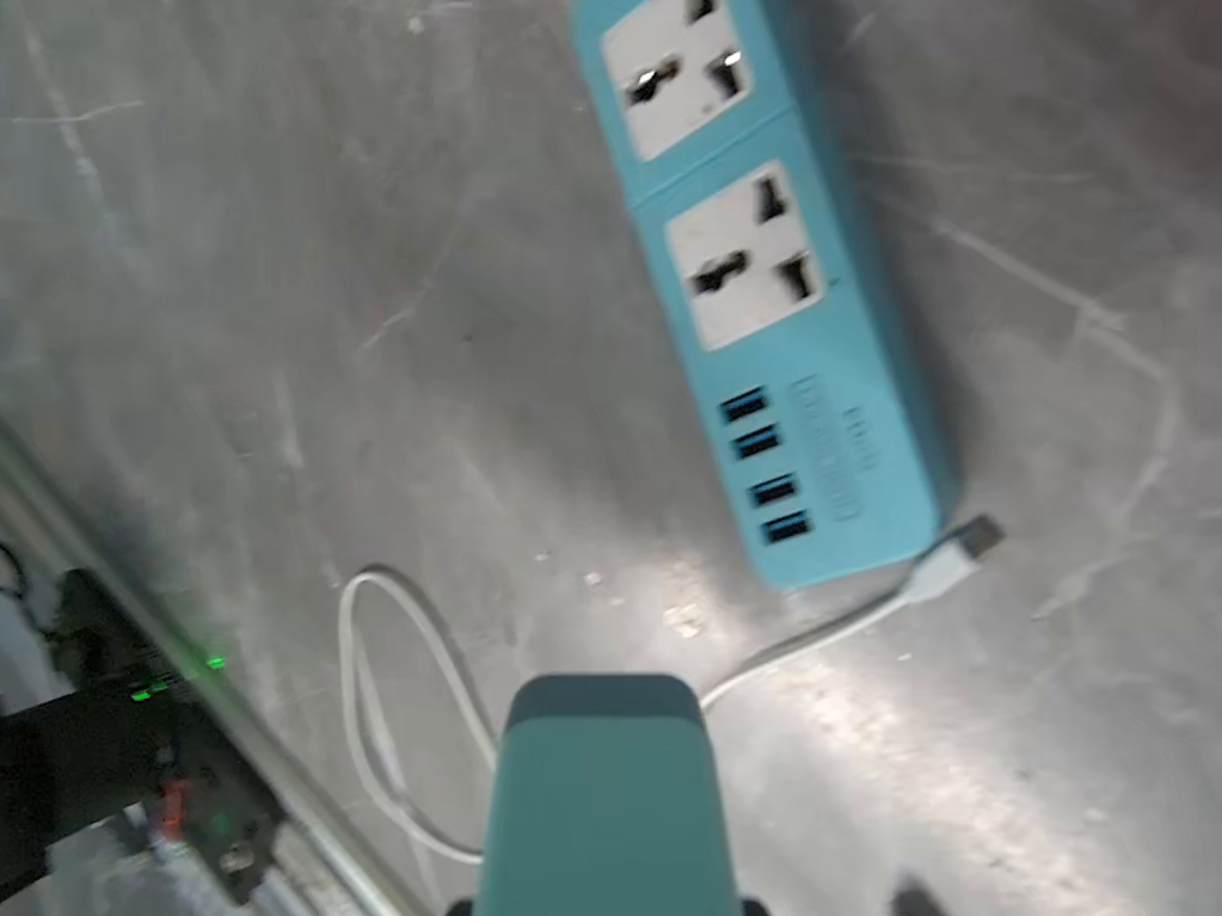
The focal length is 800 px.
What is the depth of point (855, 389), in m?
0.19
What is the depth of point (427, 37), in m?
0.29
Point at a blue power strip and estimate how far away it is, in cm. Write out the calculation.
Pixel: (743, 201)
Endpoints: (652, 278), (858, 206)
Span in the image = sqrt((858 - 652)**2 + (278 - 206)**2) = 218 px
Real span ~ 5.3 cm
Distance = focal length * real span / span in the image = 800 * 5.3 / 218 = 19.4 cm
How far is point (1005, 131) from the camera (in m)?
0.19
